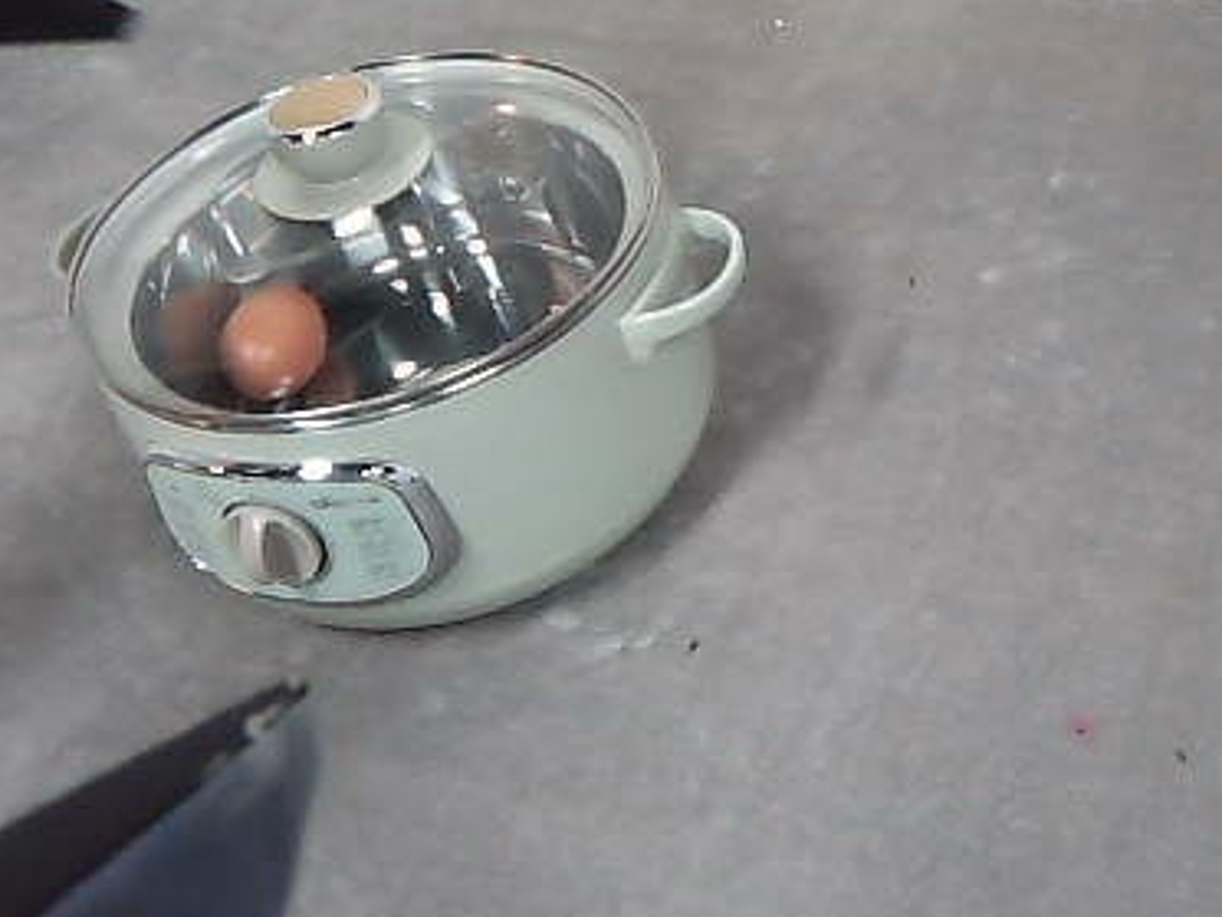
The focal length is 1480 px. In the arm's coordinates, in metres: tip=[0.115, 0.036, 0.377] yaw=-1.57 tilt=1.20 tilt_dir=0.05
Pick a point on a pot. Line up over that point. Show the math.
Pot: at (464, 491)
Spot straight below the gripper: below the image
Offset right in the image: about -0.153 m
Offset up in the image: about 0.306 m
Image right, in the arm's axes = (cos(yaw), sin(yaw)) = (cos(-1.57), sin(-1.57)) = (0.001, -1.000)
Image up, in the arm's axes = (-sin(yaw), cos(yaw)) = (1.000, 0.001)
Move = offset right * image right + offset up * image up = -0.153 * (0.001, -1.000) + 0.306 * (1.000, 0.001) = (0.306, 0.153) m
New position = tip + move = (0.115, 0.036) + (0.306, 0.153) = (0.421, 0.189) m
Length of the move = sqrt(0.306^2 + 0.153^2) = 0.342 m
Lined up to begin with (within 0.02 m)? 0.342 >= 0.02, so no
